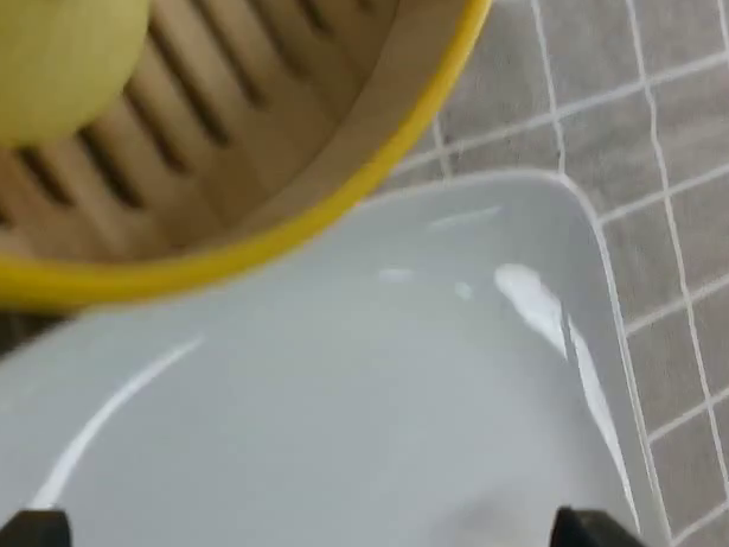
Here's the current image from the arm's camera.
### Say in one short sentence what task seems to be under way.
The gripper seems to be moving items between a round steamer-like basket and a plate.

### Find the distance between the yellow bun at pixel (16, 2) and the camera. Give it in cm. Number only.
21.4

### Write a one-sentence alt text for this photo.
A wrist-camera view of a glossy white dish beside a yellow-rimmed slatted basket on a grey checked surface.

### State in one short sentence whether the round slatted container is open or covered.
The round slatted container is open at the top.

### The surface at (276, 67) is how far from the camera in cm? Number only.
27.3

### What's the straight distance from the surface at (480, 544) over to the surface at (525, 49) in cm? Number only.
17.0

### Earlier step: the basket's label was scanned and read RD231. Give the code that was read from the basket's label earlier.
RD231

